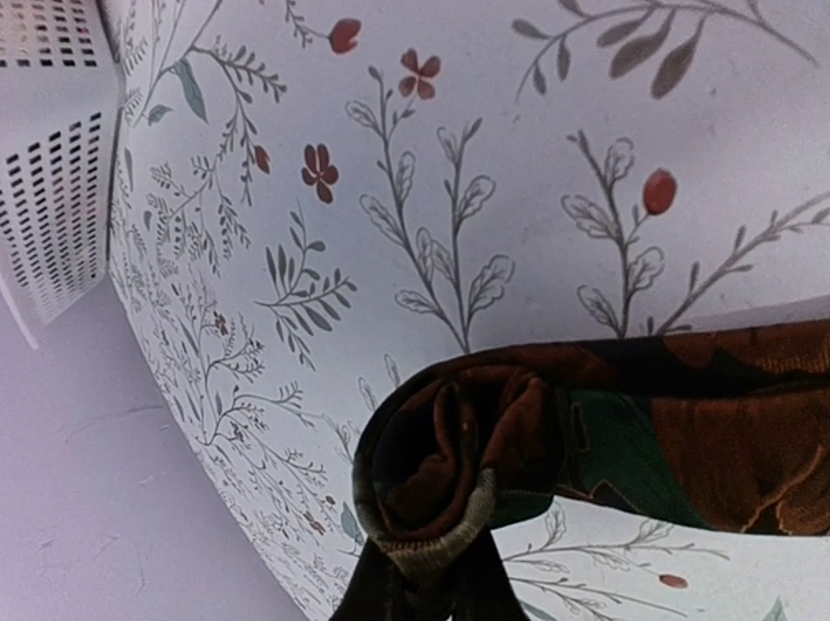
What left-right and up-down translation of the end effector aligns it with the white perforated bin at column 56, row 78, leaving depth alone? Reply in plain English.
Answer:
For the TCP to aim directly at the white perforated bin, the required in-plane correction is 0.198 meters to the left and 0.110 meters up.
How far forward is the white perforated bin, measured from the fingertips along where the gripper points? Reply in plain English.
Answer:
Measured along the approach axis, the fingertips are short of the white perforated bin by 0.144 meters.
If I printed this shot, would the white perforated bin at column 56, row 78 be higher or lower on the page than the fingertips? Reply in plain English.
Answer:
The white perforated bin at column 56, row 78 is higher in the shot.
